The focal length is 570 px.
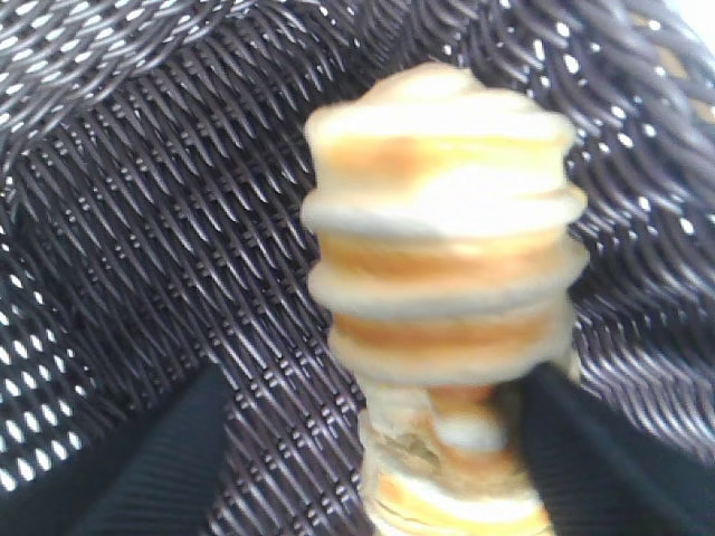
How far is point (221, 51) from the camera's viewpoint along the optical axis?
8.65 inches

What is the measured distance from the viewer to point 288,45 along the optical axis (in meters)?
0.222

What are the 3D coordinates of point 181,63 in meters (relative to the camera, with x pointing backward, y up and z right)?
(-0.216, 0.072, -0.067)

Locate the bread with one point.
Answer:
[447,279]

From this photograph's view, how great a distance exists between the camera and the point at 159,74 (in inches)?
8.48

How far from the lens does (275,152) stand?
0.218 meters

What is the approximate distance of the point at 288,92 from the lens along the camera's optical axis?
0.221 metres

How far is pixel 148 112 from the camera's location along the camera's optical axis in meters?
0.215

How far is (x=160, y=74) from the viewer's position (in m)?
0.215

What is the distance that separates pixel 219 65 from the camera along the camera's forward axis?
0.220 metres
